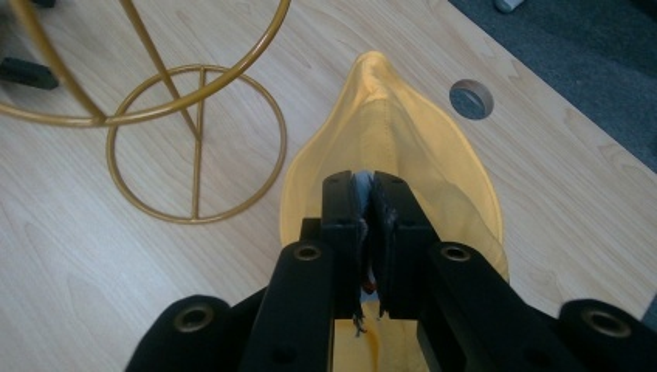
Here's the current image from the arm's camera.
depth at the table at (471, 98) - 14.5 in.
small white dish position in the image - Small white dish not visible.
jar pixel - Jar not found.
